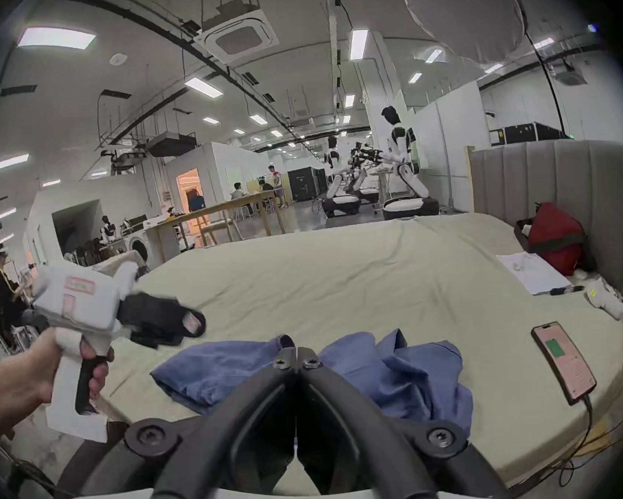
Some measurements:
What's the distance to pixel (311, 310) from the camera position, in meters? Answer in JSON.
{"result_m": 0.438}

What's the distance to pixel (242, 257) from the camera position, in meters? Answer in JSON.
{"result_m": 0.943}

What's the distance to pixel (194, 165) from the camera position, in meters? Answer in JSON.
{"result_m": 6.703}

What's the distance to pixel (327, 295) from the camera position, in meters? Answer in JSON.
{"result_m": 0.486}

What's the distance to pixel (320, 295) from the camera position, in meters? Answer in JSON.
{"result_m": 0.490}

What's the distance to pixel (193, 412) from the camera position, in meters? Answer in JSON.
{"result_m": 0.213}

